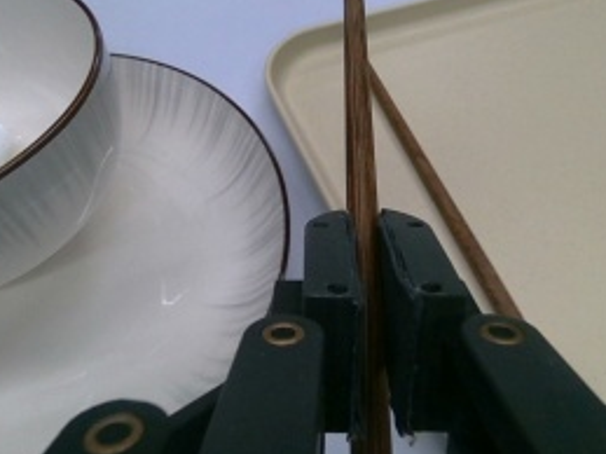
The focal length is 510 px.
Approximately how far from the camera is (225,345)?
0.158 m

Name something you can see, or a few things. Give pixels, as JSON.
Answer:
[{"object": "brown chopstick", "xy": [354, 120]}]

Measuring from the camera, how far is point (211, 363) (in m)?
0.155

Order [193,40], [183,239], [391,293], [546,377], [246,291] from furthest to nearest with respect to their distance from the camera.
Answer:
[193,40] > [183,239] > [246,291] > [391,293] > [546,377]

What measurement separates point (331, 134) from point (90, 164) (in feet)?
0.353

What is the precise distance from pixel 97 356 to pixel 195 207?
0.207 ft

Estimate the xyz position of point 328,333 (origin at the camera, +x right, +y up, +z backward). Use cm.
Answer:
(0.4, -1.6, -7.8)

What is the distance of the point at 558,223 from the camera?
0.193 meters

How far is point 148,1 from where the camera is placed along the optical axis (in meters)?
0.286

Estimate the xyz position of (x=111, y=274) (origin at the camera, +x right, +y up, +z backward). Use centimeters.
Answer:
(-6.8, -1.7, -18.1)

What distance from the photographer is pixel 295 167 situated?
21.4 centimetres

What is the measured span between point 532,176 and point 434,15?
0.110 metres

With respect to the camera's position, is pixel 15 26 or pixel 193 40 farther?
pixel 193 40

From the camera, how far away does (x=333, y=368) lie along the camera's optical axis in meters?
0.079

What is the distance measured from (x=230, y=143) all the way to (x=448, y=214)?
0.087 m

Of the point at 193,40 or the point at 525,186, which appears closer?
the point at 525,186

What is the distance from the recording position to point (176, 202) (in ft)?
0.645

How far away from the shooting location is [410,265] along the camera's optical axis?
8.5cm
